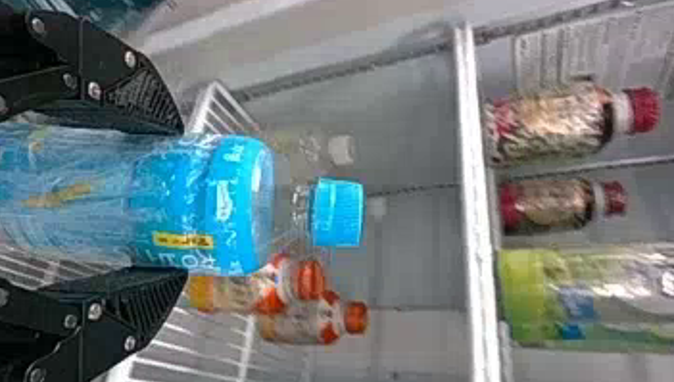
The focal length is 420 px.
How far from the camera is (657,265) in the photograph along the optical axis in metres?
0.27

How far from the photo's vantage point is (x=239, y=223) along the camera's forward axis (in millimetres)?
177

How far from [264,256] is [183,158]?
5.7 cm

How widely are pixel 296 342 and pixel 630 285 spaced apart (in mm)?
340

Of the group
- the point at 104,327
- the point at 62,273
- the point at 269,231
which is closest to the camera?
the point at 104,327

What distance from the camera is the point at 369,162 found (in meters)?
0.62

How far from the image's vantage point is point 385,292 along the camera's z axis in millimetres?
649

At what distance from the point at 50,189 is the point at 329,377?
0.53 metres

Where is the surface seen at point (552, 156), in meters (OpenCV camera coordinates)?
(0.184, -0.030, 0.366)

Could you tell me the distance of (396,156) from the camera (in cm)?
60.8

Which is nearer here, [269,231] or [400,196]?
[269,231]

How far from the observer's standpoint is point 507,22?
387 mm

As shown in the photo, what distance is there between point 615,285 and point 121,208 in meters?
0.30

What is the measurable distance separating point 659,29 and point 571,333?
28.1 centimetres

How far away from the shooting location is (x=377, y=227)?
0.71 meters

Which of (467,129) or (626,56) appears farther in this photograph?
(626,56)

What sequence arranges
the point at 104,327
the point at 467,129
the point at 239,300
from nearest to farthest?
the point at 104,327
the point at 467,129
the point at 239,300

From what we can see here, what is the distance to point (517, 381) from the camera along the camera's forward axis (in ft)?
1.68

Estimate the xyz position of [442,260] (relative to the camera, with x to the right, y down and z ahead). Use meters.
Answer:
(0.159, 0.105, 0.637)

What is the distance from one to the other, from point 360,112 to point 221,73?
17.3 cm

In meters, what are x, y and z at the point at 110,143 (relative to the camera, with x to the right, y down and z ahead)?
(-0.103, -0.022, 0.185)

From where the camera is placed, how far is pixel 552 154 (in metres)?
0.36

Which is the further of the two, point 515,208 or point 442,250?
point 442,250
